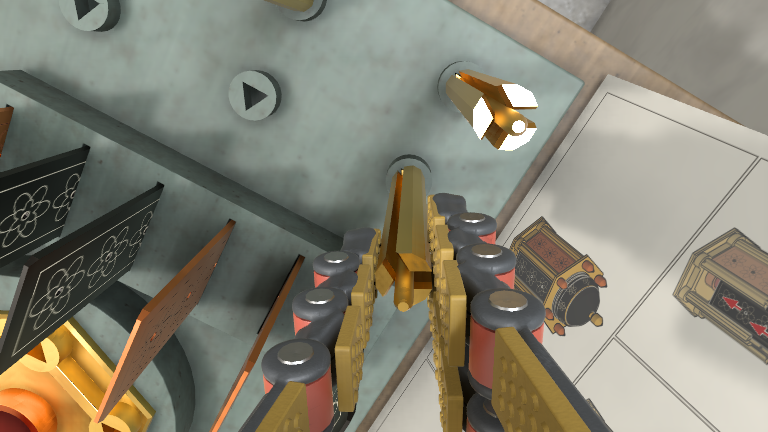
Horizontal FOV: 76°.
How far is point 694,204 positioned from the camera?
0.735 feet

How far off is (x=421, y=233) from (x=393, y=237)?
0.01 metres

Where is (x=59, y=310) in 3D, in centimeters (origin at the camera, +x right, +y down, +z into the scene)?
(-14.7, 4.3, 22.3)

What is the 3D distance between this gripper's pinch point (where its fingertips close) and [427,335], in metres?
0.19

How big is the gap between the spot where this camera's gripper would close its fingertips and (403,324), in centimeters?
16.9

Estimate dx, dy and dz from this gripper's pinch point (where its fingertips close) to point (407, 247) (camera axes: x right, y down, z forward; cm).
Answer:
(0.1, -0.9, -0.4)

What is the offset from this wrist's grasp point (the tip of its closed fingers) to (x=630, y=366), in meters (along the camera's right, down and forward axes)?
(0.108, 0.051, 0.061)

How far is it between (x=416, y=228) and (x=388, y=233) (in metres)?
0.01

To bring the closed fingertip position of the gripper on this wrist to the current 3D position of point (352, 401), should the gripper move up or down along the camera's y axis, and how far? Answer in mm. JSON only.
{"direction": "down", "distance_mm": 24}

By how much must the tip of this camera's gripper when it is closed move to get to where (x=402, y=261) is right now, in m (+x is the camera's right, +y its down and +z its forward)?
(-0.001, -0.004, -0.006)

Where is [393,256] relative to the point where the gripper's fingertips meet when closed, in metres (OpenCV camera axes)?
(-0.003, -0.005, 0.005)

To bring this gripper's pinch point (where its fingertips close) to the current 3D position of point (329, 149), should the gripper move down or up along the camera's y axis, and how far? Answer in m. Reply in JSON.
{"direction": "up", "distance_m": 0.059}

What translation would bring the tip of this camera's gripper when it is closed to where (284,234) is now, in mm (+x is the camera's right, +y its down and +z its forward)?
(-63, -9, 113)

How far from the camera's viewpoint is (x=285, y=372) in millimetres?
101

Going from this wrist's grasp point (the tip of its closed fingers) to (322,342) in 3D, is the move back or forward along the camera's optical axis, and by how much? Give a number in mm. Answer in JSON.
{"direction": "back", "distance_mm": 51}

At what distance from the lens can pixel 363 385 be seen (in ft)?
1.13

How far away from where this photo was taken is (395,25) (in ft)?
0.89

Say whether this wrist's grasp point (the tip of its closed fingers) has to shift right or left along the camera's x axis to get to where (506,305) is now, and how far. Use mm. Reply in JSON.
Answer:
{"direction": "right", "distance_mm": 18}

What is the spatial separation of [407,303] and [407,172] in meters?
0.13

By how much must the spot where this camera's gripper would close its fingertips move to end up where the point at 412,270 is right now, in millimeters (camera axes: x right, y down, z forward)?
(3, -1, -7)
